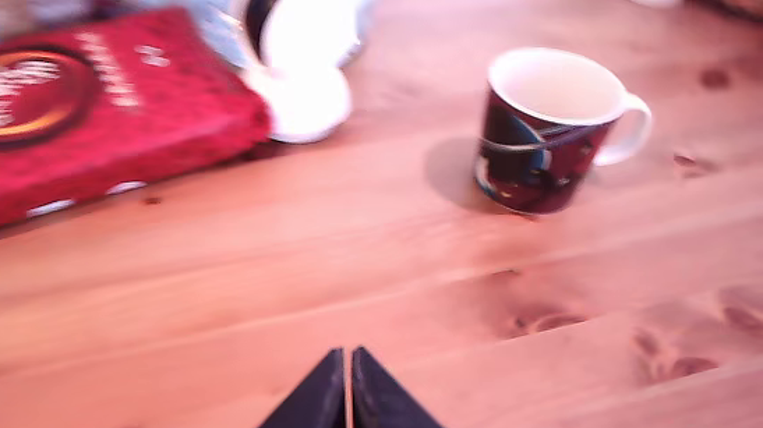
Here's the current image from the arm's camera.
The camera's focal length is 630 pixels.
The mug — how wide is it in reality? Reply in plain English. Maybe 0.108 m.
